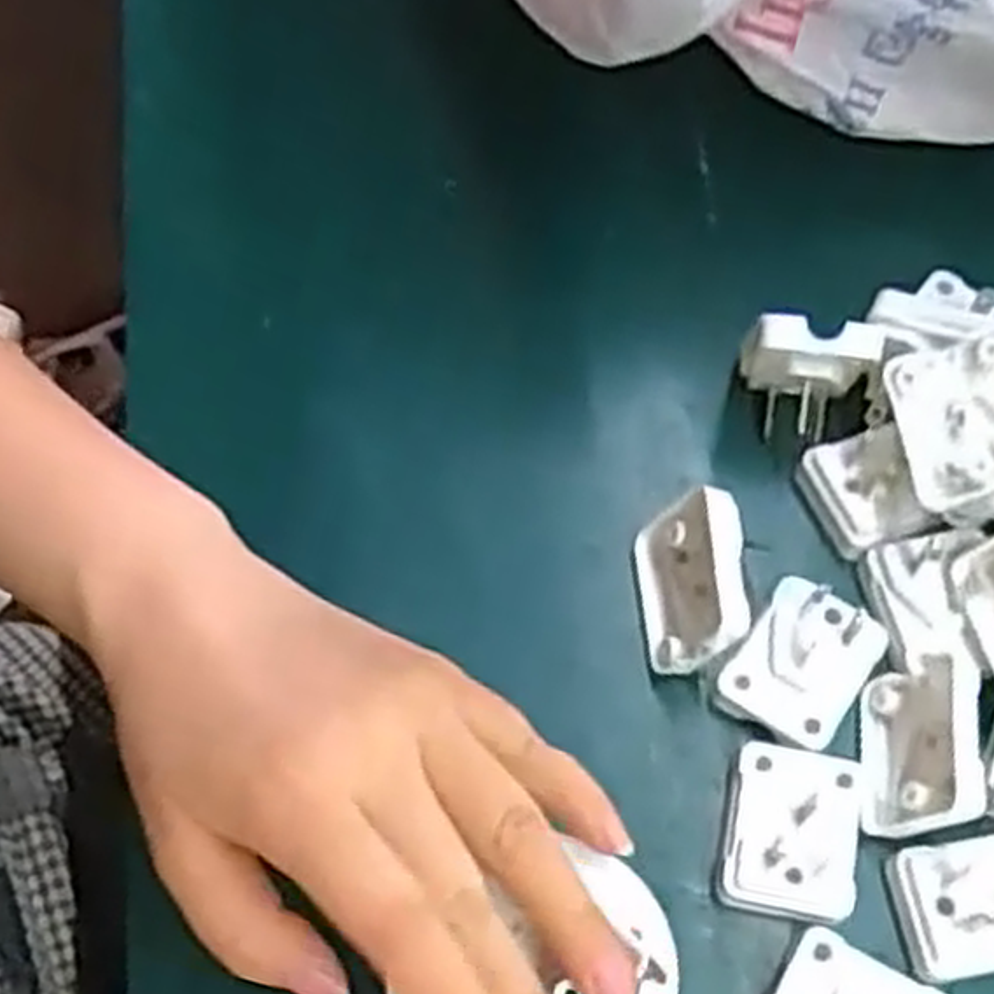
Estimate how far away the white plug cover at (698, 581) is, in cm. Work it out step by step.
Endpoints: (683, 495), (704, 674)
Real size ≈ 5.3 cm
Size in the image = √((704 - 683)² + (674 - 495)²) = 180 px
Focal length ≈ 1330 px
Distance = focal length × real size / size in the image = 1330 × 5.3 / 180 = 39.2 cm
